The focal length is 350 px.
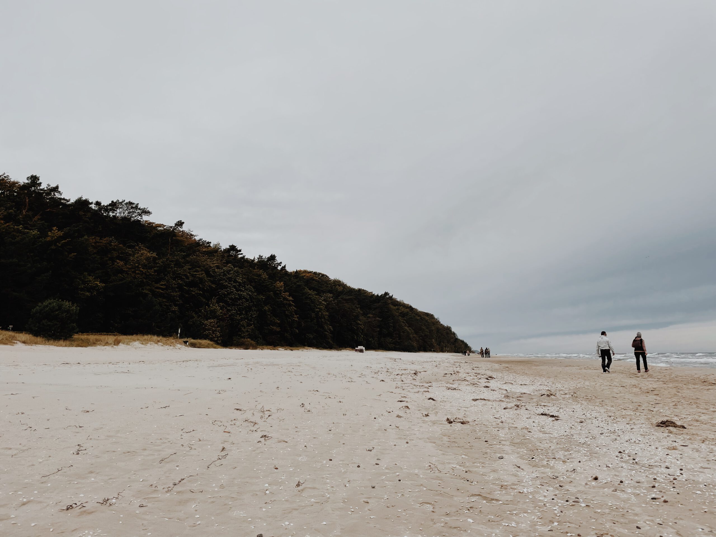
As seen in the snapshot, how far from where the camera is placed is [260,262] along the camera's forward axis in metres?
53.0

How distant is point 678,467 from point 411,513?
3.63 meters

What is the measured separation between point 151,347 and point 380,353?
2776 cm

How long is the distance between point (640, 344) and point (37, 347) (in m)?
27.9

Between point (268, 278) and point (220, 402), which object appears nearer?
point (220, 402)

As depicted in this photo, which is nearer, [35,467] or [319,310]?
[35,467]

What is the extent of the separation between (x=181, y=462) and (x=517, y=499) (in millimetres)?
3656

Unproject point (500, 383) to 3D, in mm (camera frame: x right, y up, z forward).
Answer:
(5337, -4281, 13234)

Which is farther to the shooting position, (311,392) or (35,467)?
(311,392)

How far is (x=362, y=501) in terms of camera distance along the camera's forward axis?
3387mm

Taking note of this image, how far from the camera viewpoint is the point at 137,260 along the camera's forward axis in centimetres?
3209

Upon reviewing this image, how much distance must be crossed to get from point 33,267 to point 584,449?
105 feet

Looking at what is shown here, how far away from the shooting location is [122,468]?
381cm

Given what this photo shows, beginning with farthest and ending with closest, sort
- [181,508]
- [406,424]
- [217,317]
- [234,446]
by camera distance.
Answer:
[217,317] > [406,424] > [234,446] > [181,508]

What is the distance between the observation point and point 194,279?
121 feet

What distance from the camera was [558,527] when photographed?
296cm

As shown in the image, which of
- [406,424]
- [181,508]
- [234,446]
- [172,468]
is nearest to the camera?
[181,508]

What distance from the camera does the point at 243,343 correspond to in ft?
112

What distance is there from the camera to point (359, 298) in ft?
252

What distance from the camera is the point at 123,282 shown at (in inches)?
1136

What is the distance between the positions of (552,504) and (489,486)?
2.01 ft

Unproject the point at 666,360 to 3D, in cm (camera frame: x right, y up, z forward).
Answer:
(3426, -1019, 3938)

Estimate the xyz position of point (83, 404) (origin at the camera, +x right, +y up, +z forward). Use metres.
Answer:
(-4.61, -2.29, 5.93)
